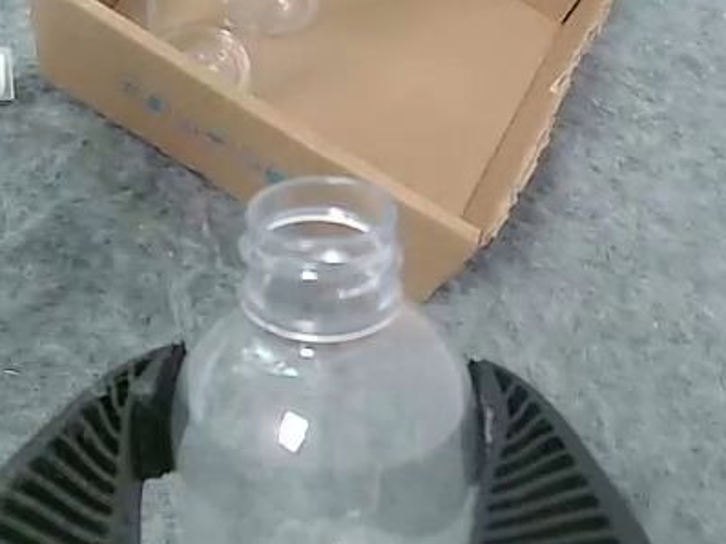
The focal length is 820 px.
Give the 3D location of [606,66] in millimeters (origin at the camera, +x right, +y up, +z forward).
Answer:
(103, 87, 354)

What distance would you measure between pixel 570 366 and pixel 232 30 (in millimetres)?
175

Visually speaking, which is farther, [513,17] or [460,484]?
[513,17]

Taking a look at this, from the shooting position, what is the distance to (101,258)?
0.861 ft

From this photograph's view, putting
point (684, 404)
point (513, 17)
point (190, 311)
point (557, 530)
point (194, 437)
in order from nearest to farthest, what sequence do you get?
point (557, 530), point (194, 437), point (190, 311), point (684, 404), point (513, 17)

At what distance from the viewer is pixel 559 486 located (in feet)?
0.34

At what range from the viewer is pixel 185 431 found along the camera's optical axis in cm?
11.9

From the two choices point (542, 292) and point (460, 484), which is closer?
point (460, 484)

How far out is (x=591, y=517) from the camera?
9.8 centimetres

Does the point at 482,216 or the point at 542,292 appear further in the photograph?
the point at 542,292

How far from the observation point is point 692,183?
340 millimetres

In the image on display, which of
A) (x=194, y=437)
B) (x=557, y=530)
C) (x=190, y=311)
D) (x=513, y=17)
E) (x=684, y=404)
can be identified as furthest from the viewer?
(x=513, y=17)

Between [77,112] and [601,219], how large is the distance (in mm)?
197

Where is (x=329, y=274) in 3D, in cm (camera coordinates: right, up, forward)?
(-0.5, 0.0, 11.1)

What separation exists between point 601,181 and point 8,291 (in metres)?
0.22

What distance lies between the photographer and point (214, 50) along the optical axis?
0.30 meters

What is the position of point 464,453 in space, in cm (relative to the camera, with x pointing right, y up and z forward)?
(1.4, -2.6, 11.9)

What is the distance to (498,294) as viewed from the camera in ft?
0.96

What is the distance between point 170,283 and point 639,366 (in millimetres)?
164

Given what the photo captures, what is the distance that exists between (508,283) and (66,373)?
152 millimetres

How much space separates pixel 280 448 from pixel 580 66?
0.924 ft

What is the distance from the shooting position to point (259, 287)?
114 millimetres

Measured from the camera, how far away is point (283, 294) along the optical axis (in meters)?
0.11
